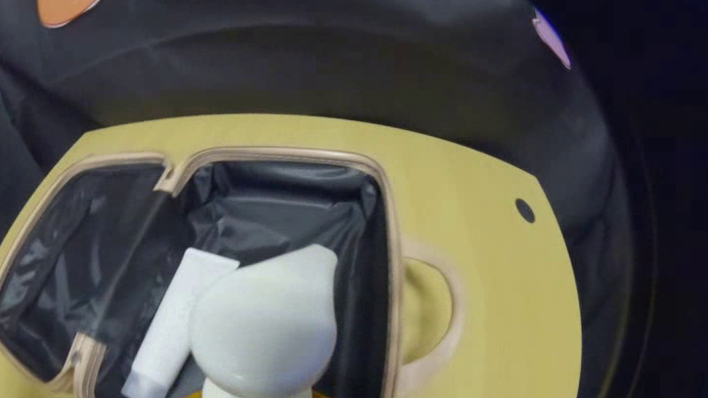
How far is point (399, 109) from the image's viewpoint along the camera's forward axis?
0.62 meters

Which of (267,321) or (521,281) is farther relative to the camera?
(521,281)

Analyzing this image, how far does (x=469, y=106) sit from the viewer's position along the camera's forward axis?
1.953ft

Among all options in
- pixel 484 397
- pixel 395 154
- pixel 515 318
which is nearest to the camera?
pixel 484 397

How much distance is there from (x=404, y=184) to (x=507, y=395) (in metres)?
0.33

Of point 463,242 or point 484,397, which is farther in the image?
point 463,242

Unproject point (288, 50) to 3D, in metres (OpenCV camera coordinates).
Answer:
(-0.082, -0.296, 0.496)

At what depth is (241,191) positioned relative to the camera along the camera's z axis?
38.2 cm

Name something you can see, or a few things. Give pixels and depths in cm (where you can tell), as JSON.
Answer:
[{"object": "white pump bottle", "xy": [262, 342], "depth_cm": 6.7}, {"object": "white tube", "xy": [175, 328]}, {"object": "open suitcase", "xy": [390, 293]}, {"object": "worktop", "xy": [487, 332], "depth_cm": 31.1}]

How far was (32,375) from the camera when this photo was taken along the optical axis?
0.510ft

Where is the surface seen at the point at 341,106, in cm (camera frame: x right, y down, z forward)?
(-1.1, -20.5, 60.6)

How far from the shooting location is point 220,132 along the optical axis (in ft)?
1.71

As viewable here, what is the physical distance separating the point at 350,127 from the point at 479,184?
235 millimetres

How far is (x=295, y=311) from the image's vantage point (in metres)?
0.08

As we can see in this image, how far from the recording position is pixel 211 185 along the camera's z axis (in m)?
0.37

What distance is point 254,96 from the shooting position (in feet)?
1.76

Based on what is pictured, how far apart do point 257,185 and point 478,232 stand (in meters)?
0.29

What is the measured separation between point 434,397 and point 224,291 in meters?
0.28
